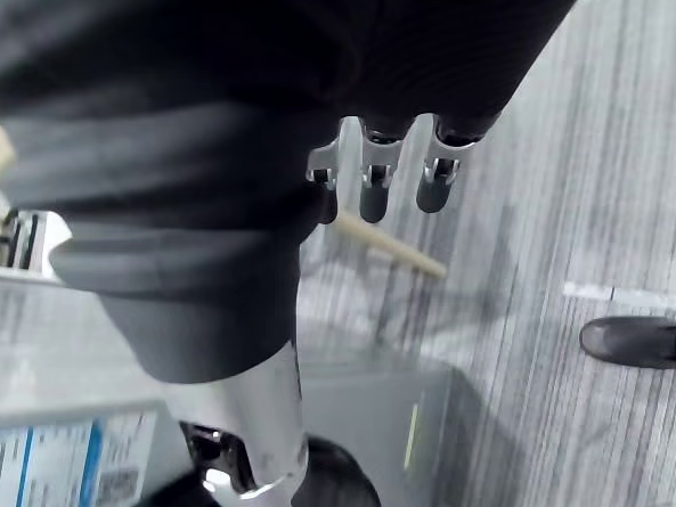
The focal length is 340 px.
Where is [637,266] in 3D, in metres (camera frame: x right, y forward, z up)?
(0.430, 0.493, -0.018)

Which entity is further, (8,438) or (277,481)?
(8,438)

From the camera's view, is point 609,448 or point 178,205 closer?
point 178,205

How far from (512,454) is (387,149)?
58.6cm

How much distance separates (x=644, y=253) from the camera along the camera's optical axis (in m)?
0.49

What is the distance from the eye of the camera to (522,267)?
0.58 metres

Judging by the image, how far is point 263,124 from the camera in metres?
0.05

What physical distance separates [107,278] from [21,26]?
33 millimetres

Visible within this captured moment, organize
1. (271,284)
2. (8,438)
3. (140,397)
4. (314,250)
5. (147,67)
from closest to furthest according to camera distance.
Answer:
(147,67) → (271,284) → (8,438) → (140,397) → (314,250)

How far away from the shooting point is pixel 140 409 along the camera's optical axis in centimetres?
22.9

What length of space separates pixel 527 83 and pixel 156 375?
762 mm

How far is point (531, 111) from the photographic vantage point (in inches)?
24.71

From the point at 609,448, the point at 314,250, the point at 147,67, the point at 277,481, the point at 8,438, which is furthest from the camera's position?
the point at 314,250

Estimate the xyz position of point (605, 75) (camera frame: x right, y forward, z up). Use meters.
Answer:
(0.430, 0.568, 0.285)

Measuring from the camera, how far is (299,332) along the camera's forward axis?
63.7 cm

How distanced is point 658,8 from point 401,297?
24.43 inches

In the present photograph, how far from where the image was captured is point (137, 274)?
54 millimetres

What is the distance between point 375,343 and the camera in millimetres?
694

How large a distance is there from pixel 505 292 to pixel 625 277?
0.528 feet

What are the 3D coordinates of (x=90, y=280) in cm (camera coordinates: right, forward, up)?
(-4.0, 5.6, -0.4)

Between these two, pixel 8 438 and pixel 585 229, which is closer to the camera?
pixel 8 438

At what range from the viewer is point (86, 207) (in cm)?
5.1

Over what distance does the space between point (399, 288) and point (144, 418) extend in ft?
1.83
